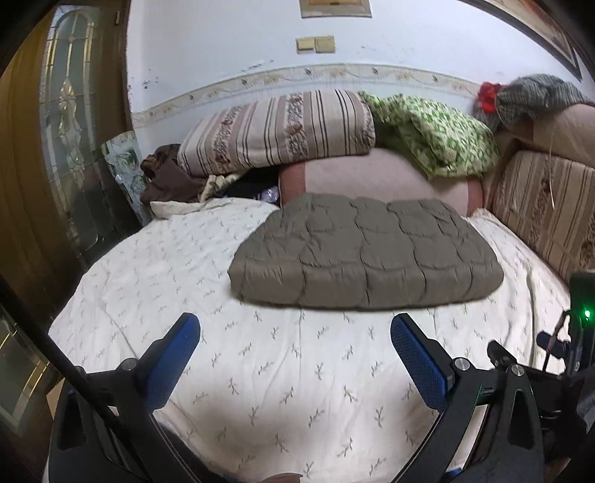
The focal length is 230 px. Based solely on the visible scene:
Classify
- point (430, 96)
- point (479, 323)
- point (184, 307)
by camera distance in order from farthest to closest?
point (430, 96) → point (184, 307) → point (479, 323)

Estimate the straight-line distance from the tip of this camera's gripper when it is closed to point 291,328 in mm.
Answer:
248

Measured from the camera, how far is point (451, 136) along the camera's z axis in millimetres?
542

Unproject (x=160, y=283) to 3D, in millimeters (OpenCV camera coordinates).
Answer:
(-321, 82, 468)

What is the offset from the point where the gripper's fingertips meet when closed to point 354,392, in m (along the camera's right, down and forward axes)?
(0.075, 0.150, 0.116)

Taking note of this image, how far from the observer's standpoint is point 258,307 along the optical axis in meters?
0.409

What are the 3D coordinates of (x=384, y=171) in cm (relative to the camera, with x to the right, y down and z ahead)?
(31.0, -27.3, 73.0)

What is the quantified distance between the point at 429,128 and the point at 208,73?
1015 mm

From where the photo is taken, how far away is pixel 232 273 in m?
0.374

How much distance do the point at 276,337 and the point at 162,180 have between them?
2.658 feet

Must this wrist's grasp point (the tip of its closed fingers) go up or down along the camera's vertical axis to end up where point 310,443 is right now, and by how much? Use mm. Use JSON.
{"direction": "down", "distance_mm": 192}

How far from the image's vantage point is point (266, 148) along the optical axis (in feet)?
2.457

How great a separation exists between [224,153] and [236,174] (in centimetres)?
10.6

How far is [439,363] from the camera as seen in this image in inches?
2.56

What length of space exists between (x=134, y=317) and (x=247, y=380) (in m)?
0.284

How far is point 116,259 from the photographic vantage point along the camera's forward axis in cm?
55.6

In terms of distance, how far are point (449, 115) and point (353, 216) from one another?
616mm

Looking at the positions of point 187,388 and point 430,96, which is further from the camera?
point 430,96

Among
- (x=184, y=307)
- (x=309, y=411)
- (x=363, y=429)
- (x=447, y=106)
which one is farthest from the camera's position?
(x=447, y=106)

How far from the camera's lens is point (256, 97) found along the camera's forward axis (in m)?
0.872

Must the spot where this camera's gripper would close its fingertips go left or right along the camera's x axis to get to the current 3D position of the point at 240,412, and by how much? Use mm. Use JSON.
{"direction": "left", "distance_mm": 71}

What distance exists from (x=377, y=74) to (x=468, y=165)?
1.848ft

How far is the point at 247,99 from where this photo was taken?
88.1 cm

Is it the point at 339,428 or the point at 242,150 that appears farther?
the point at 242,150

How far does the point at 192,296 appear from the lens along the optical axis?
428 mm

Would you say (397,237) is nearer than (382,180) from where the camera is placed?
Yes

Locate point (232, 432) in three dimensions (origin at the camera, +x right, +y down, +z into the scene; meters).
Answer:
(-0.079, 0.227, 0.207)
